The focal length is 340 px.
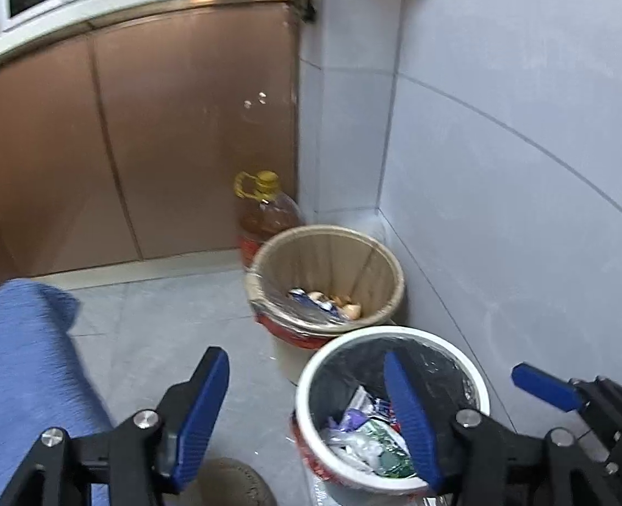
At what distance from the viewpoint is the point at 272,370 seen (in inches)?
29.16

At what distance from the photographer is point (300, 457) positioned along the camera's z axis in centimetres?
58.0

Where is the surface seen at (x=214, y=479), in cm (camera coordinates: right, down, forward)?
(-17.2, 40.1, 48.4)

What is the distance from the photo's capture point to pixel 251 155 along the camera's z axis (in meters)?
0.764

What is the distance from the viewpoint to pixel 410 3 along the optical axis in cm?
43.1

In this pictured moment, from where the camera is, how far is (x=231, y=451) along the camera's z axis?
579 mm

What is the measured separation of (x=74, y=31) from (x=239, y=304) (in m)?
0.807

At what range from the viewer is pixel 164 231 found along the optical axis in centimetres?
83.8

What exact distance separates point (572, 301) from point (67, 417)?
0.460 metres

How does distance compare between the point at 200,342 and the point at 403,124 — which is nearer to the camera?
the point at 403,124

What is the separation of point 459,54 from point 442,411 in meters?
0.454

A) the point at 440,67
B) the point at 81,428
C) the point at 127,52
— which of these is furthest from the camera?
the point at 127,52

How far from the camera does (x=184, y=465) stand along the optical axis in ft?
0.207

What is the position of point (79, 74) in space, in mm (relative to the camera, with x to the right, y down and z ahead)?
(-498, -392, 527)

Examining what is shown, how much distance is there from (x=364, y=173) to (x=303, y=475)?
2.011ft

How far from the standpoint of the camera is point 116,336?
0.776 metres

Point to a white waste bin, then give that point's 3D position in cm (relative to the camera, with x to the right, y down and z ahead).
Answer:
(312, 436), at (0.2, 20.2, 33.3)
